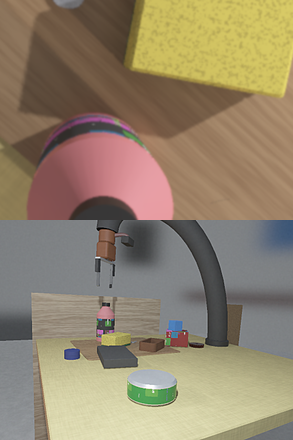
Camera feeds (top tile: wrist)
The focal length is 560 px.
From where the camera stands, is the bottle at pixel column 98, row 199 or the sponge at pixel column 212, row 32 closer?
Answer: bottle
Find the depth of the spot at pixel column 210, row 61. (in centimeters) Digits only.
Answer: 31.6
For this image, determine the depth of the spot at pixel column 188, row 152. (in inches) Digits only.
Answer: 14.3
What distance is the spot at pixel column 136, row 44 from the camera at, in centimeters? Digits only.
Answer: 31.0
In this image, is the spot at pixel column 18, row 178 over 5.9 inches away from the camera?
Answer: yes
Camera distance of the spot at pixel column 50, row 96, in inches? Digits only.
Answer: 13.7
